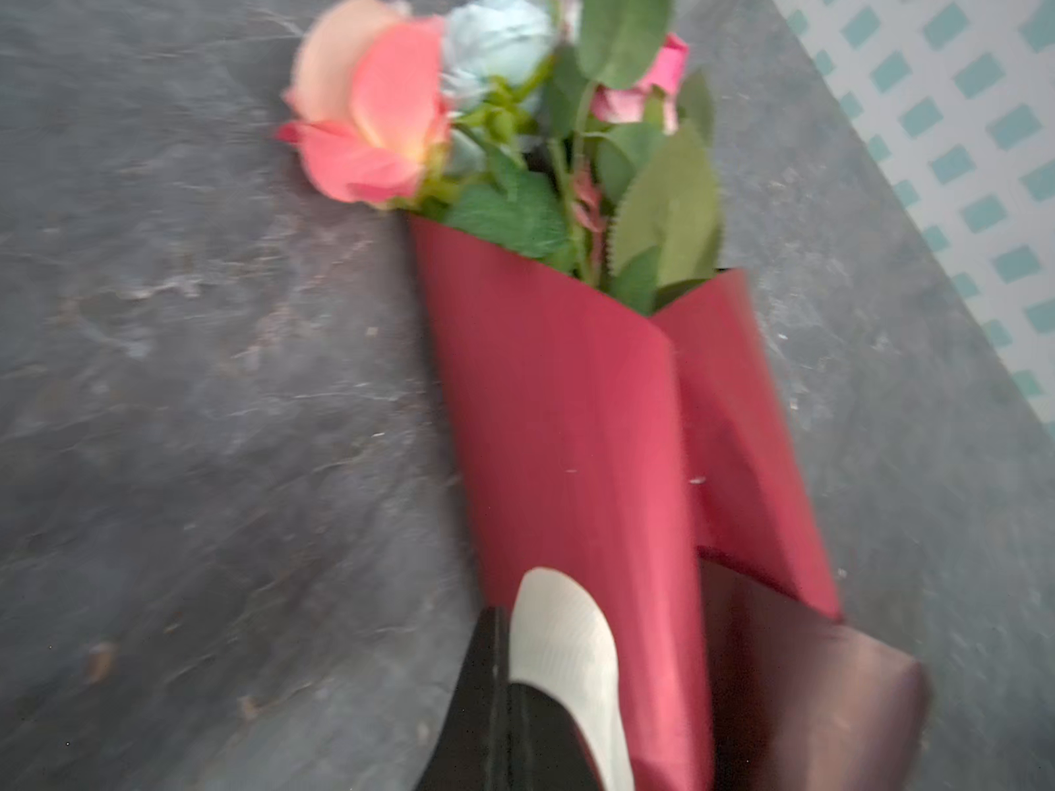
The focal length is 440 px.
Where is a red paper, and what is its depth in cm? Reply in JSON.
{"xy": [603, 405], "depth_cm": 13.9}
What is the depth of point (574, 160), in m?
0.192
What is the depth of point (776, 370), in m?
0.293
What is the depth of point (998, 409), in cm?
42.7
